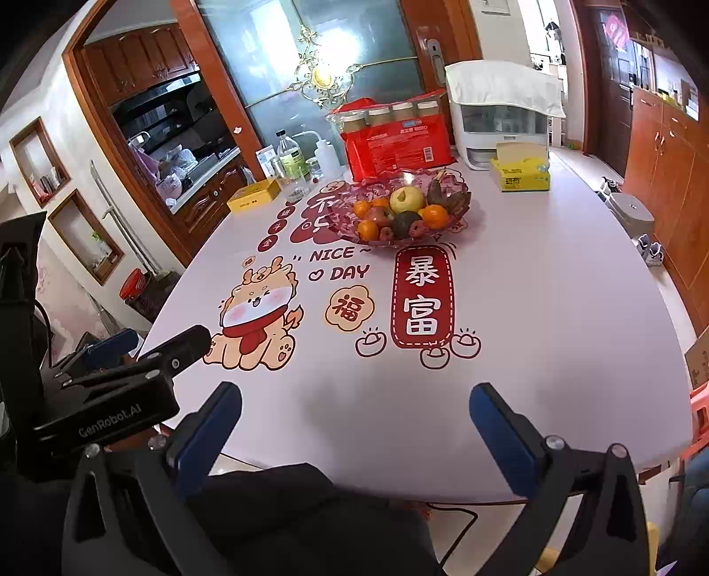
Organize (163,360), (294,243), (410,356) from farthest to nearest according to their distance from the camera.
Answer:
(294,243) → (410,356) → (163,360)

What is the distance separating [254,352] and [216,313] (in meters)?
0.170

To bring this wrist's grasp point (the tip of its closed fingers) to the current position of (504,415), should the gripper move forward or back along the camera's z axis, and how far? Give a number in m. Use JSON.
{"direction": "back", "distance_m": 0.041}

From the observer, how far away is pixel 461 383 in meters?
0.305

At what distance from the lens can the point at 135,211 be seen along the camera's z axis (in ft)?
3.580

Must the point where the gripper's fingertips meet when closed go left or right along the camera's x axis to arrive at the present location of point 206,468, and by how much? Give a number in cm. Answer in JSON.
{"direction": "left", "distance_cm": 5.7}

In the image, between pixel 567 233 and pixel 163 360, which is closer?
pixel 163 360

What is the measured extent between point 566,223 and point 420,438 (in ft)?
1.624

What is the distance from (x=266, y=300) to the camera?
1.644ft

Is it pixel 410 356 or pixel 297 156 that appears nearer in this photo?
pixel 410 356

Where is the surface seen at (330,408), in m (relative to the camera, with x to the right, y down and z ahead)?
(-0.032, 0.134, 0.333)

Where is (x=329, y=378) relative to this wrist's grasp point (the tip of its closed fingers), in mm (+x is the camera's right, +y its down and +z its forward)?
(-37, 64, 232)

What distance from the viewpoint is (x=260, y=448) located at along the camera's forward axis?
12.52 inches

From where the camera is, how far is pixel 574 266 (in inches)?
13.67

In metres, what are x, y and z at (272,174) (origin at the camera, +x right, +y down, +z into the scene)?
(-0.297, -0.469, 0.862)

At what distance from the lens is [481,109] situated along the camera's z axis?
1.527 feet

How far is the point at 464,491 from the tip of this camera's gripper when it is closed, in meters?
0.223

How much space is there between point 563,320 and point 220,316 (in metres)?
0.616

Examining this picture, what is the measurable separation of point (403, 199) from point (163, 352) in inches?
19.57

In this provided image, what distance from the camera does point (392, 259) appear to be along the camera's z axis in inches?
18.66

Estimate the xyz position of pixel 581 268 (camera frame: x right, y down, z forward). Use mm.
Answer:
(387, -62, 341)

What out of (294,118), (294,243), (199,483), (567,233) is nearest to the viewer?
(199,483)

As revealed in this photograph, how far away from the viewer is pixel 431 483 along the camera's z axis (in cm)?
24.2

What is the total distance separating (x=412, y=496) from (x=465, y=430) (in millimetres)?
97

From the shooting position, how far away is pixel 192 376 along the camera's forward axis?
43.2 cm

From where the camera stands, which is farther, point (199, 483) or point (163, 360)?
point (163, 360)

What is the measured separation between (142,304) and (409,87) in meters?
1.669
